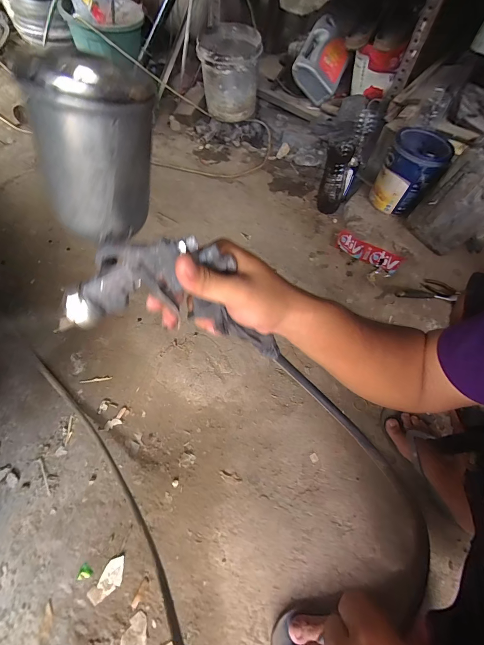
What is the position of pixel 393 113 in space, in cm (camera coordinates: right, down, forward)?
(52.8, -72.5, 104.3)

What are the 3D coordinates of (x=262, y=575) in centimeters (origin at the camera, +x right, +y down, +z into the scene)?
(3.9, 47.5, 56.2)

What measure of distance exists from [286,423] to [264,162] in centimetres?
110.7

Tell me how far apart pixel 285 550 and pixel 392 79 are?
61.27 inches

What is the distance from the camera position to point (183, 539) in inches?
23.23

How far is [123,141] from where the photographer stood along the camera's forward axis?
19.3 cm

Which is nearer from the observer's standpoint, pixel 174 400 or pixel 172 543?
pixel 172 543

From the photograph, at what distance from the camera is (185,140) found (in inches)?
55.35

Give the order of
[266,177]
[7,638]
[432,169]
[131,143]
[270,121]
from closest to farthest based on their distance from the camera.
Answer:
1. [131,143]
2. [7,638]
3. [432,169]
4. [266,177]
5. [270,121]

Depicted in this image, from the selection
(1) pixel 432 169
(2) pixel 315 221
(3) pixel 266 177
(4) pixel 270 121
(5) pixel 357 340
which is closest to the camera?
(5) pixel 357 340

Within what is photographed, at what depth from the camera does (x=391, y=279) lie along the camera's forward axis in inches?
37.86

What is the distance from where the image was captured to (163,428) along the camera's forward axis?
686 millimetres

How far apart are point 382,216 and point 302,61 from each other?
2.441ft

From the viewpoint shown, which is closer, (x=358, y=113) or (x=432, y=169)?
(x=432, y=169)

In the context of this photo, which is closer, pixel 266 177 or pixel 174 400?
pixel 174 400

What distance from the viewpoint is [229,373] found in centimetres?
75.4

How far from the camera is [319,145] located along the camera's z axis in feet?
4.366

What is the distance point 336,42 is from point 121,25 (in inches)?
37.71

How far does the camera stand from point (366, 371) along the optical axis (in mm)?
347

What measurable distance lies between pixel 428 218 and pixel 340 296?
359mm

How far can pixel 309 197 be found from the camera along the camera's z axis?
1171mm

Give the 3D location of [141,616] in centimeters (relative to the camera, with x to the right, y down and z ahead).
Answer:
(-18.1, 52.8, 53.9)

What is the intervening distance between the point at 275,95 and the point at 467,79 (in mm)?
777
